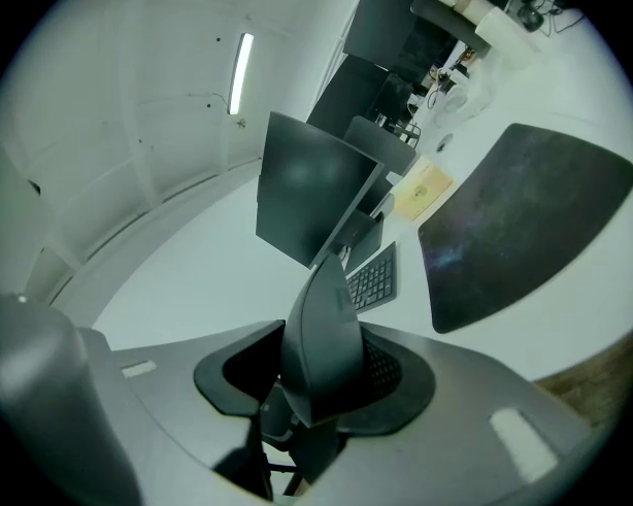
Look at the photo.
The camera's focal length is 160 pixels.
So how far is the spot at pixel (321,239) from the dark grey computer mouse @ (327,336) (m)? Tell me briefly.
Close to 0.49 m.
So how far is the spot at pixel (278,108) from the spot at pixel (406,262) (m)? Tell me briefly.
Close to 3.79 m.
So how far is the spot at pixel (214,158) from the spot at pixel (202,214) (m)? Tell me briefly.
Close to 1.46 m.
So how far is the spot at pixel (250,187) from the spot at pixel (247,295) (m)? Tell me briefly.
Close to 2.06 m.
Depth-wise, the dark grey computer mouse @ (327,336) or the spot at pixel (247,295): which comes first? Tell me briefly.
Looks like the dark grey computer mouse @ (327,336).
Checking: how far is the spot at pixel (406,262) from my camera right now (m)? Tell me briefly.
About 0.27 m from the camera.
